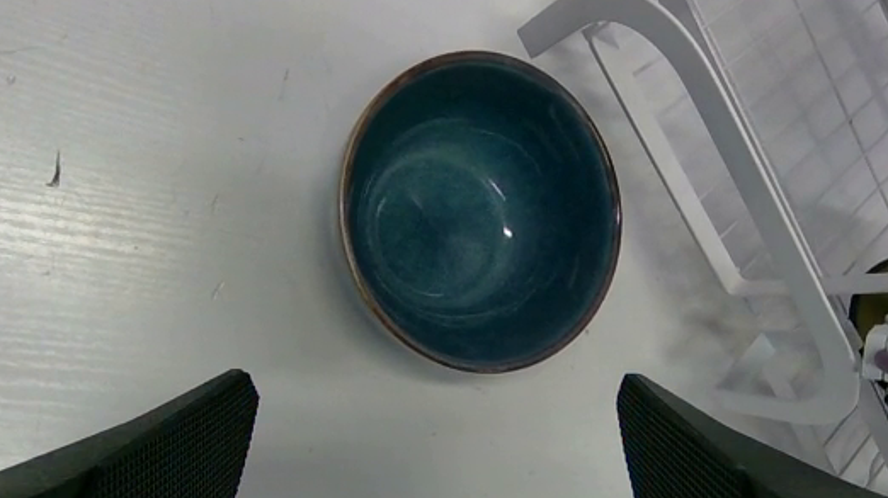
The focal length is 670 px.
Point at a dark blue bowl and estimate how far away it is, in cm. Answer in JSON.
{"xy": [480, 211], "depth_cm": 35.1}
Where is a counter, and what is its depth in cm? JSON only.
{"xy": [89, 148], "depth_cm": 27.6}
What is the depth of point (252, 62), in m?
0.307
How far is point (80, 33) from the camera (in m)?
0.276
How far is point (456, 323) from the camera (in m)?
0.333
